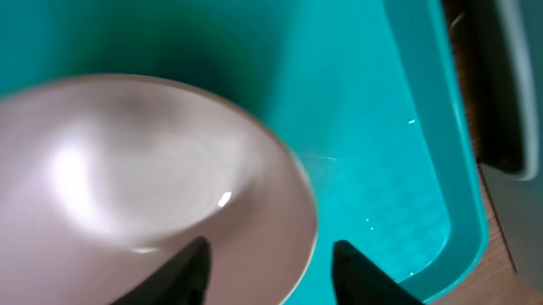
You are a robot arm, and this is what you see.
What move in the plane perpendicular to the gripper's axis makes the tool tip face the teal serving tray at 334,67 head-on?
0.029 meters right, then 0.052 meters up
Could you estimate how far the teal serving tray at 334,67 is from the camera?
0.126 meters
